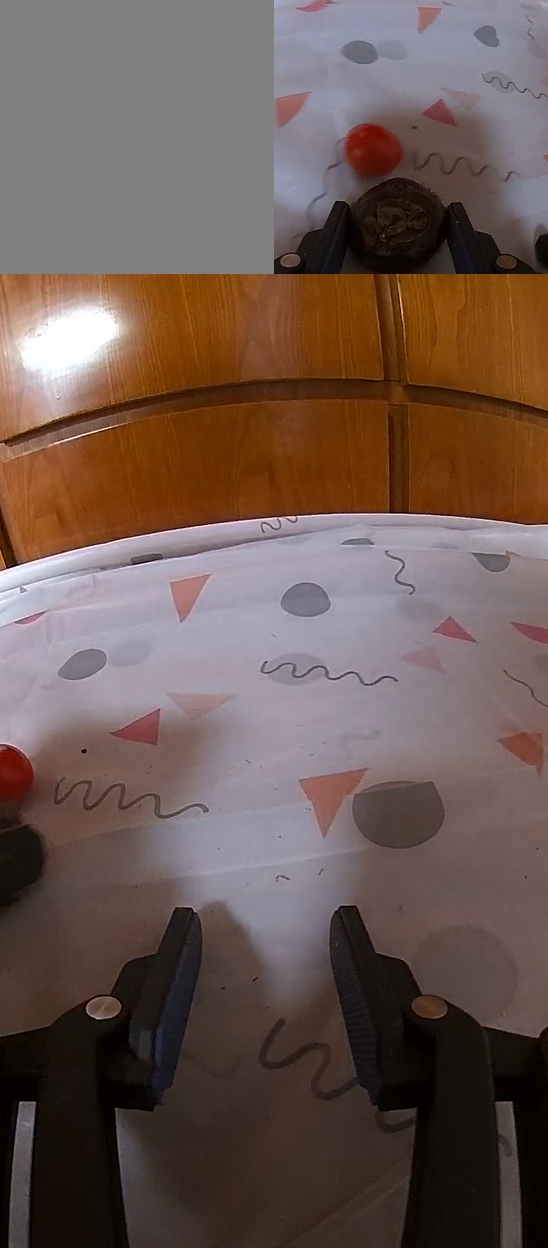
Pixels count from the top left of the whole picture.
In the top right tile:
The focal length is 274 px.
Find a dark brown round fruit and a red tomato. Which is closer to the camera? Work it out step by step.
Dark brown round fruit: pixel (397, 229), depth ≈ 10.1 cm
Red tomato: pixel (374, 149), depth ≈ 13.6 cm
Depths: 10.1 < 13.6
Answer: dark brown round fruit
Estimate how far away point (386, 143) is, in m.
0.14
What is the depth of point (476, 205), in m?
0.14
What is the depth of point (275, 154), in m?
0.14
